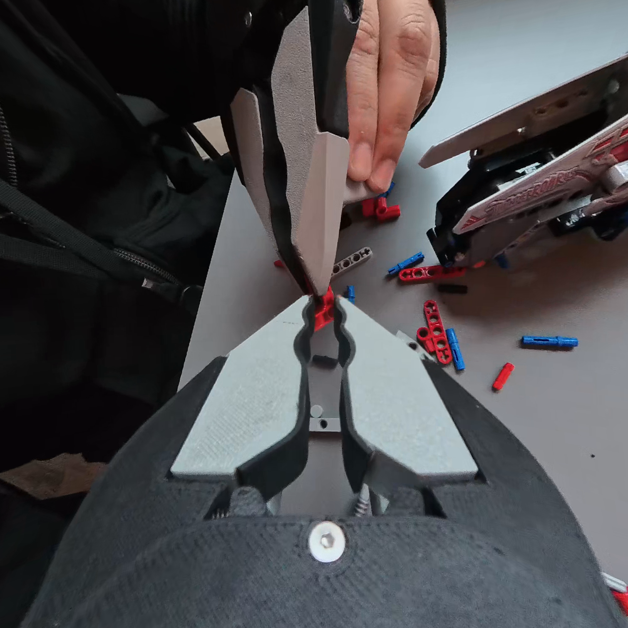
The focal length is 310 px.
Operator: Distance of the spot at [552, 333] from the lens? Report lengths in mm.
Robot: I'd estimate 160 millimeters.
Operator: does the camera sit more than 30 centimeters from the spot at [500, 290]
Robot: no
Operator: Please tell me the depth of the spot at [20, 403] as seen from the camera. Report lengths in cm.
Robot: Depth: 24.0 centimeters.
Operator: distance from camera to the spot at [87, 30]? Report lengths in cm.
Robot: Close to 29.3 centimeters.
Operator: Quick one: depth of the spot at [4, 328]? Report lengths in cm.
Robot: It's about 21.7 centimeters away.
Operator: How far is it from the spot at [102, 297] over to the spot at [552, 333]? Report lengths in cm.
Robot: Just about 31.4 centimeters.
